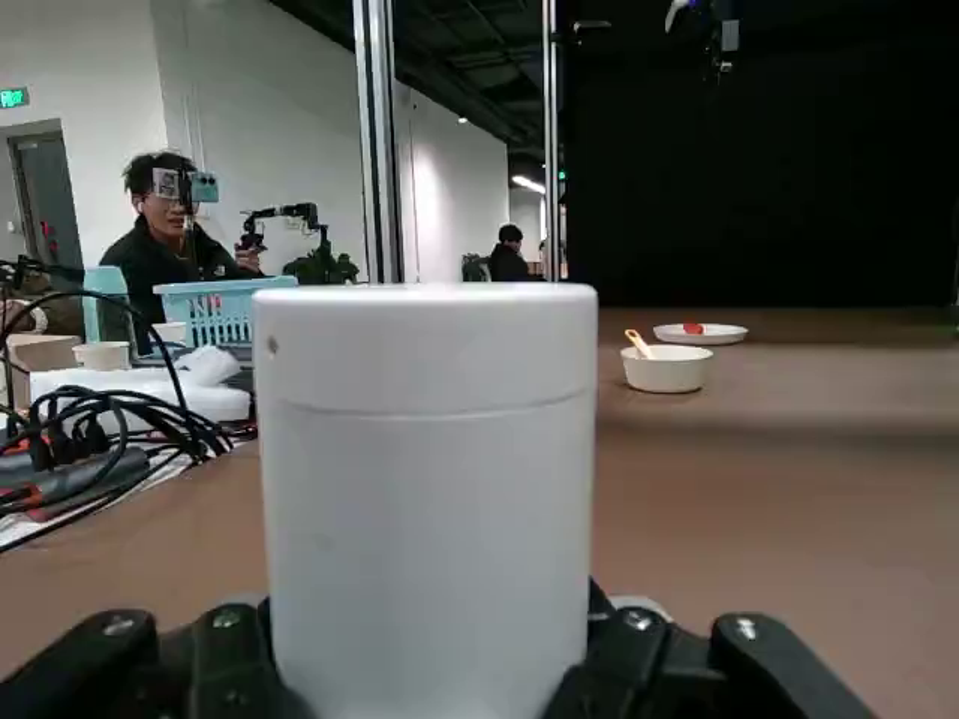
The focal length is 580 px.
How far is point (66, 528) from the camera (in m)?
0.426
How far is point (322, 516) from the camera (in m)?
0.083
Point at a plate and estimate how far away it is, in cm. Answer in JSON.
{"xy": [714, 336], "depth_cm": 111.4}
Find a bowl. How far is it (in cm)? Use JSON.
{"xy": [678, 370], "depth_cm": 73.9}
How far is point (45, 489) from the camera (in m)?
0.447
